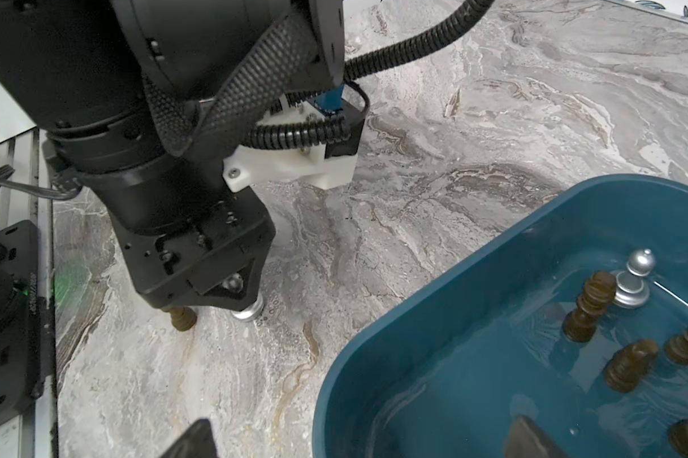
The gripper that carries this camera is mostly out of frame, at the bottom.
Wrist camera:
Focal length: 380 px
**Question:** The silver pawn at (631, 296) closer than 33cm to the fingertips? (Y/N)
**Answer:** Y

